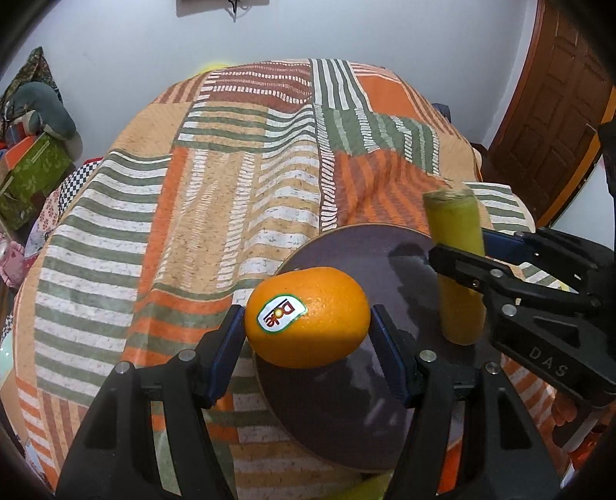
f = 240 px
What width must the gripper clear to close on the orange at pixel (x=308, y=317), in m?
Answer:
0.057
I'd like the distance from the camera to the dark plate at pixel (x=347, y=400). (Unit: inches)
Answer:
5.1
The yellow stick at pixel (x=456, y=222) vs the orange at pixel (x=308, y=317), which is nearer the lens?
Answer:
orange
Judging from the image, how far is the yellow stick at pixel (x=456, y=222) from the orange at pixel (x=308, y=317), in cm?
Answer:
9.8
